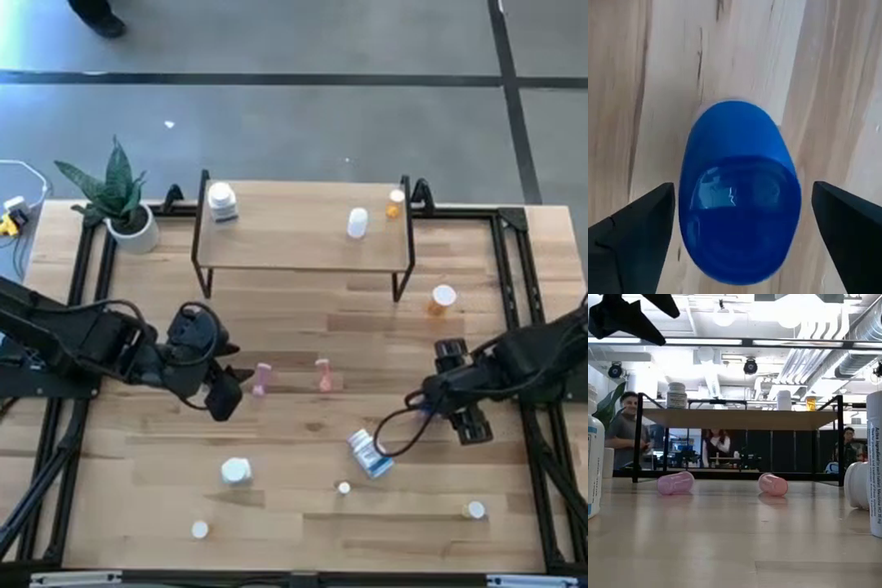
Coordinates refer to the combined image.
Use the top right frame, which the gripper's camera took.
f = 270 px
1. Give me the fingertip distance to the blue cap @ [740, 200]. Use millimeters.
21 mm in a straight line.
